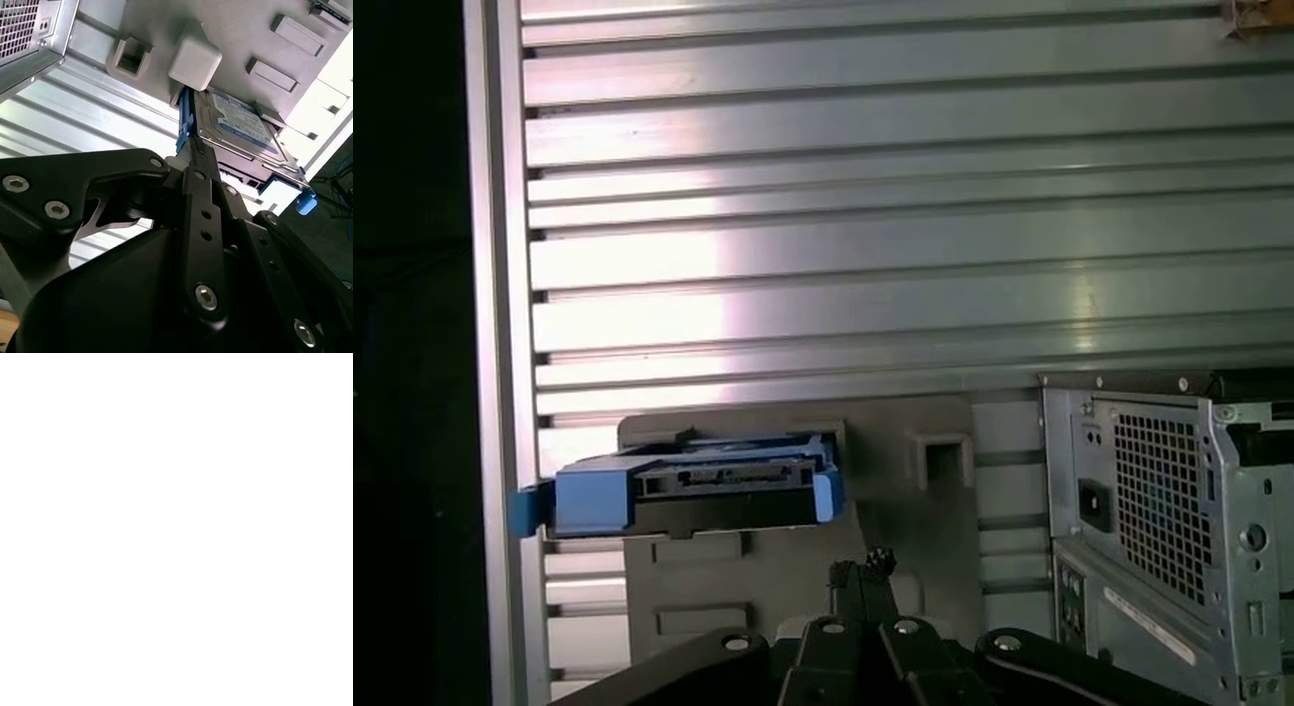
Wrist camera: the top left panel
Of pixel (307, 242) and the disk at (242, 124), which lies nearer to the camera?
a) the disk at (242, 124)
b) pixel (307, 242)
a)
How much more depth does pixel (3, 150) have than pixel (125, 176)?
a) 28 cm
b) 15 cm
a)
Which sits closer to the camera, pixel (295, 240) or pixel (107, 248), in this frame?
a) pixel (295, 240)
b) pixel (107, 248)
a)
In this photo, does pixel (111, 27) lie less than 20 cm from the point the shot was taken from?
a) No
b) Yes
a)
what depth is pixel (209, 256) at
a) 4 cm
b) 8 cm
b)
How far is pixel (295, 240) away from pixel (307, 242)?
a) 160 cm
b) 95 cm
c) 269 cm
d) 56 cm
a)
